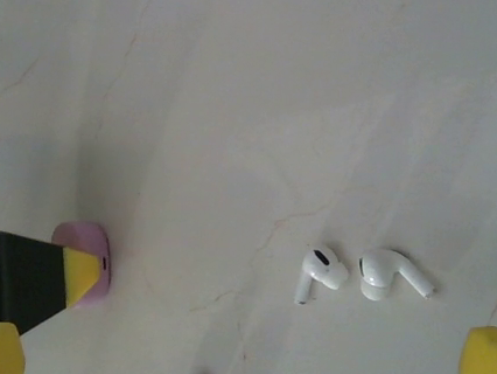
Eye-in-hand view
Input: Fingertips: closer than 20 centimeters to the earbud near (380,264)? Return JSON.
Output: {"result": true}
